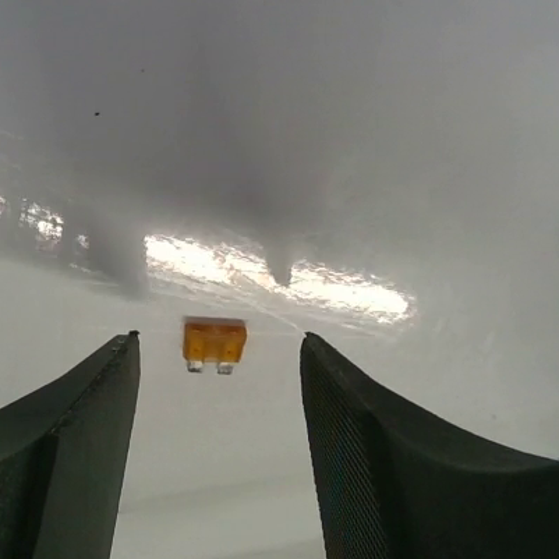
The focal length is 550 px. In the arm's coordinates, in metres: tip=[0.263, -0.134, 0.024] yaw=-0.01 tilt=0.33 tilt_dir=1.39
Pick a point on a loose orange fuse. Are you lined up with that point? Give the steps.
Loose orange fuse: at (213, 342)
Where the gripper would land: (194, 305)
Gap right in the image ≈ 0.005 m
Gap up in the image ≈ -0.013 m
Image right, in the arm's axes = (cos(yaw), sin(yaw)) = (cos(-0.01), sin(-0.01)) = (1.000, -0.010)
Image up, in the arm's axes = (-sin(yaw), cos(yaw)) = (0.010, 1.000)
Move = gap right × image right + gap up × image up = 0.005 × (1.000, -0.010) + (-0.013) × (0.010, 1.000) = (0.005, -0.013) m
Goal = tip + move = (0.263, -0.134) + (0.005, -0.013) = (0.268, -0.147) m
Distance to move = √(0.005² + (-0.013)²) = 0.014 m
Lined up (within 0.02 m)? 0.014 < 0.02, so yes
